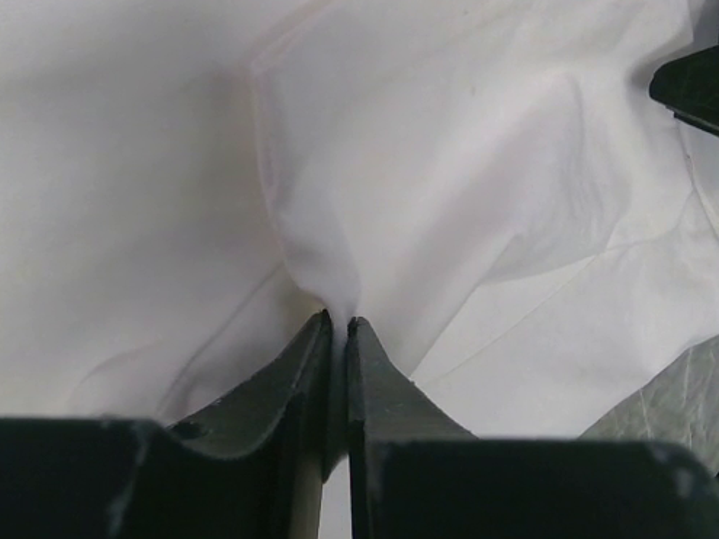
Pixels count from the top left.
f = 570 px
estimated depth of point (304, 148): 154mm
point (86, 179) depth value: 134mm
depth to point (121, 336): 145mm
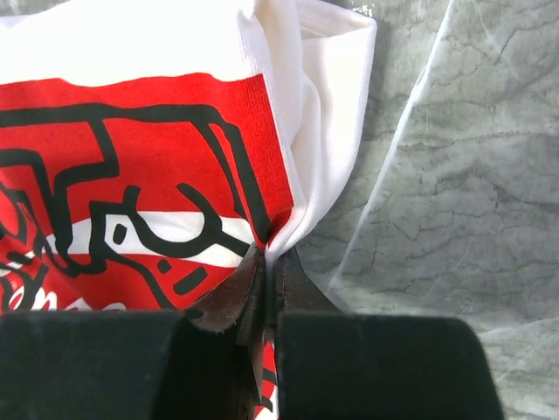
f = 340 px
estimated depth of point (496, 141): 103mm
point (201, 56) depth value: 111mm
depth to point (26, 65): 142mm
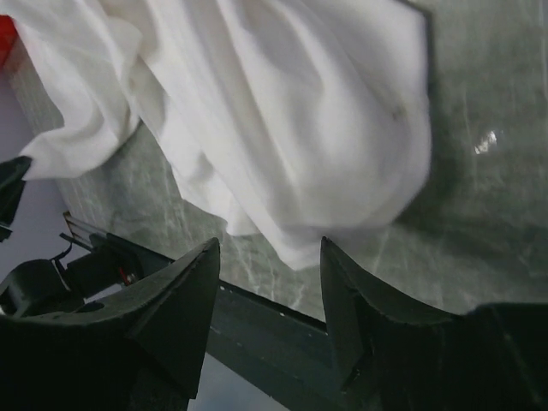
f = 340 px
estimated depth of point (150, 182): 339mm
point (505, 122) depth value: 110mm
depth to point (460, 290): 145mm
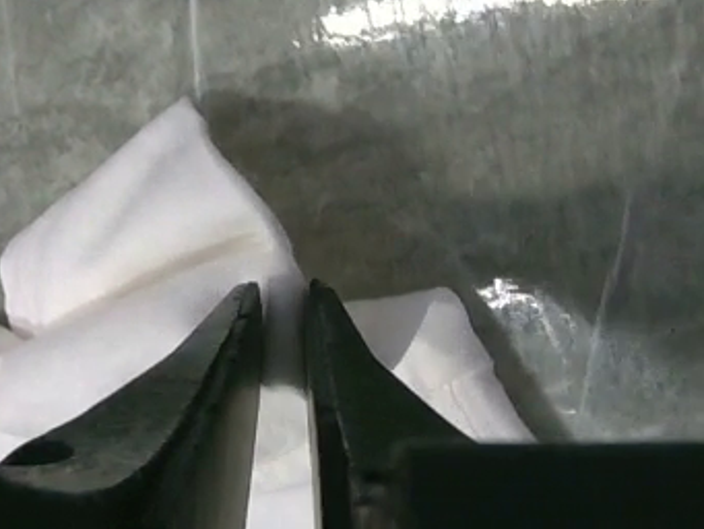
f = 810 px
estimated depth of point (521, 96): 134mm
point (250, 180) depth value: 179mm
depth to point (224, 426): 100mm
